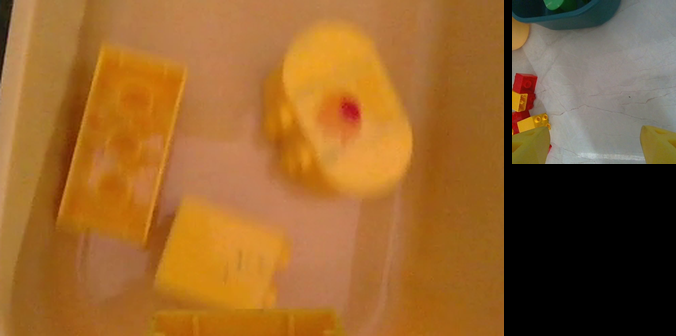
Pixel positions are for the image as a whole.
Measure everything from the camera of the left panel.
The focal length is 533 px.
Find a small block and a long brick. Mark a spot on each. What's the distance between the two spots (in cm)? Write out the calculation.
Small block: pixel (219, 255), depth ≈ 18.1 cm
Long brick: pixel (120, 146), depth ≈ 18.6 cm
Offset in the image plane ≈ 5.1 cm
Depth offset = 18.6 - 18.1 = 0.5 cm
Straight-line distance = √(offset in the image plane² + depth offset²) = √(5.1² + 0.5²) = 5.1 cm
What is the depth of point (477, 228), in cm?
18.6
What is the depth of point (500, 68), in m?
0.187
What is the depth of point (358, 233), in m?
0.222
